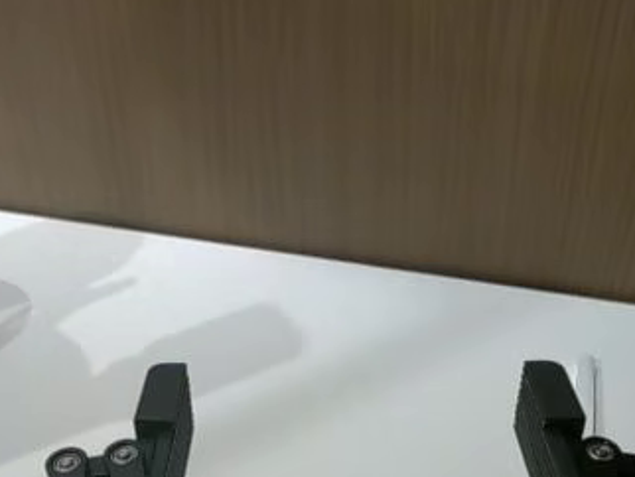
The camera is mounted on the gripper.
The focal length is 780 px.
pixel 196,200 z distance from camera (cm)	47.4
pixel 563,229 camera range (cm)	40.8
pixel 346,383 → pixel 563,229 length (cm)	14.1
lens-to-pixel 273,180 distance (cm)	45.1
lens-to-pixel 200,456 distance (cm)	33.3
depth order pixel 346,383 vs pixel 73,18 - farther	pixel 73,18
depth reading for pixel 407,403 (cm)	35.8
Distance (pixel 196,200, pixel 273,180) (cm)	5.4
